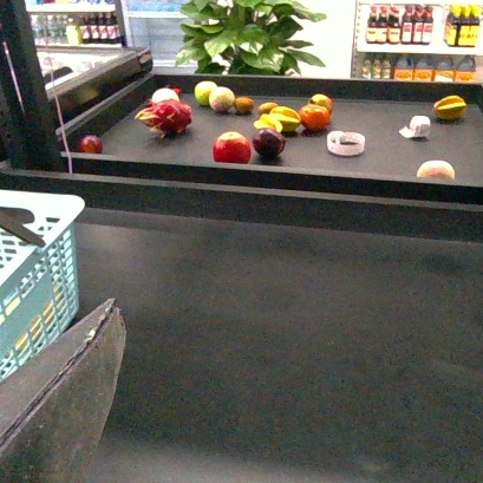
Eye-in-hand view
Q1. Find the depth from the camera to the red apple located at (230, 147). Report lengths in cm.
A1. The depth is 111.1 cm.

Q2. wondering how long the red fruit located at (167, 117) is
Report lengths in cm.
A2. close to 14.0 cm

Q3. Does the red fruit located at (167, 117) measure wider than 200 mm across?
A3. no

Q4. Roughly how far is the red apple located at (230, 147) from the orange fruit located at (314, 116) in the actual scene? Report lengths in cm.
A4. roughly 31.3 cm

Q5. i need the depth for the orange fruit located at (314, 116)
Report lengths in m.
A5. It's 1.307 m away.

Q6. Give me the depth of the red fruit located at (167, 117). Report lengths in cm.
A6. It's 126.7 cm away.

